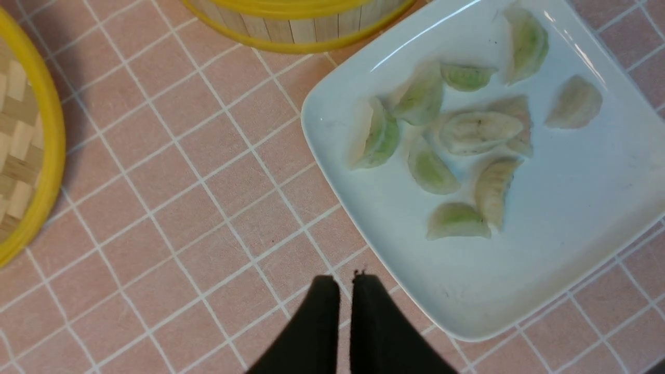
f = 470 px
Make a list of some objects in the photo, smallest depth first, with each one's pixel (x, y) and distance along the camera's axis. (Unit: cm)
1. yellow bamboo steamer basket: [291, 26], 34.0 cm
2. green dumpling: [382, 140], 35.5 cm
3. green dumpling: [449, 219], 35.6 cm
4. green dumpling: [428, 171], 35.7 cm
5. yellow bamboo steamer basket: [32, 135], 35.9 cm
6. green dumpling: [421, 103], 35.9 cm
7. green dumpling: [530, 40], 36.3 cm
8. white square plate: [586, 194], 36.6 cm
9. green dumpling: [461, 78], 37.2 cm

